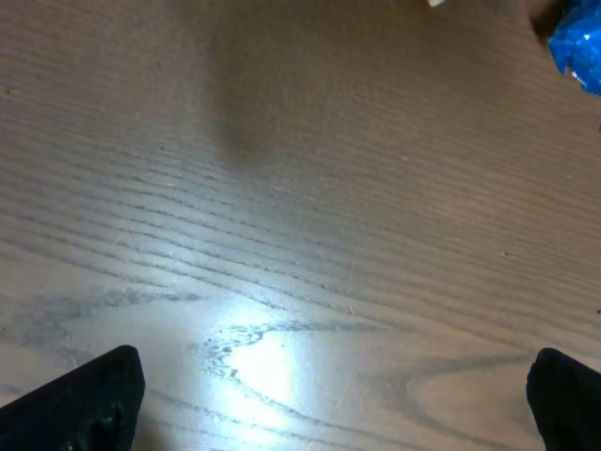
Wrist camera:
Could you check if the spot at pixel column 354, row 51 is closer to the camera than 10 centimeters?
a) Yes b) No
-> b)
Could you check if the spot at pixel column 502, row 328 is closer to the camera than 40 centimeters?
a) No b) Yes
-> b)
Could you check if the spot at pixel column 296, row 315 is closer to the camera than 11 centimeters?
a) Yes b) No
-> b)
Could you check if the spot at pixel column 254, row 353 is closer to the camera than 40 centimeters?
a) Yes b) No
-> a)
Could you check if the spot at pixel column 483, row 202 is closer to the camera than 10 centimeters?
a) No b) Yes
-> a)
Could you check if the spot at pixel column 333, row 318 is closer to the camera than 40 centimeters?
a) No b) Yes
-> b)
